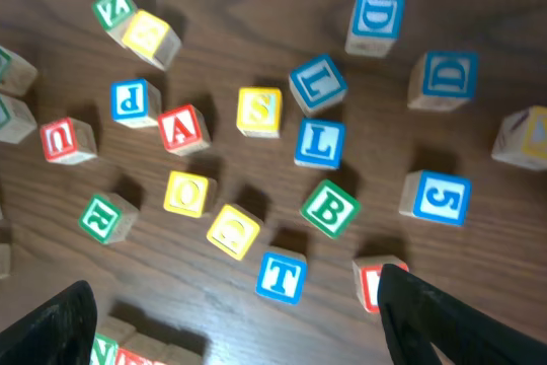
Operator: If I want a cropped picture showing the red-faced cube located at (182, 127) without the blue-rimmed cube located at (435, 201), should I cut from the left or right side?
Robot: right
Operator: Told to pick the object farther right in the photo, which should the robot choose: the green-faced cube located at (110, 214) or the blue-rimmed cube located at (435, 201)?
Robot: the blue-rimmed cube
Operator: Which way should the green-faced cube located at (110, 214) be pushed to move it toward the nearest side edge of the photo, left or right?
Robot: left
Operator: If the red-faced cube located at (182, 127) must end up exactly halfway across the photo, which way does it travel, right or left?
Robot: right
